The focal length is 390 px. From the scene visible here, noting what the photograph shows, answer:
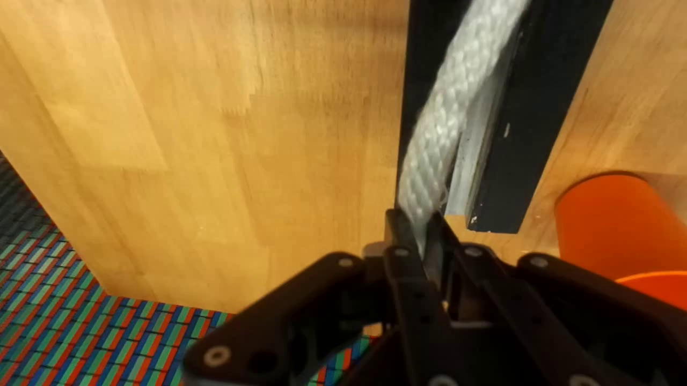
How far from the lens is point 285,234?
0.343 meters

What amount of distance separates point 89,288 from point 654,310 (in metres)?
0.983

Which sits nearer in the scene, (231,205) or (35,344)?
(231,205)

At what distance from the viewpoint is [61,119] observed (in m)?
0.289

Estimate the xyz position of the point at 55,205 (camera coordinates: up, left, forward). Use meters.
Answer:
(-0.009, 0.268, 0.364)

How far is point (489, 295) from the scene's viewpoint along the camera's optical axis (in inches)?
3.89

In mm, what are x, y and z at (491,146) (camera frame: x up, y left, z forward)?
(23, -67, 179)

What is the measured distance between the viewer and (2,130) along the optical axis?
1.005ft

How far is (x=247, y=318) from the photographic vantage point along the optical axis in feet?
0.312

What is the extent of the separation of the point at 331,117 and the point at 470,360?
7.62 inches

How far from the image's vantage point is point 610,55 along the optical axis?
0.657ft

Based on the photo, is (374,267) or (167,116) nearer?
(374,267)

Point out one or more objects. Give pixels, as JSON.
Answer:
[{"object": "rope", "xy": [449, 102]}]

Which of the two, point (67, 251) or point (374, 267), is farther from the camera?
point (67, 251)

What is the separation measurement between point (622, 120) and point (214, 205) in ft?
0.958

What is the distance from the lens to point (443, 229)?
0.485 ft

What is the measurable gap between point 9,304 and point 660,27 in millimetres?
1096

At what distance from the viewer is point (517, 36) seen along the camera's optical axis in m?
0.146
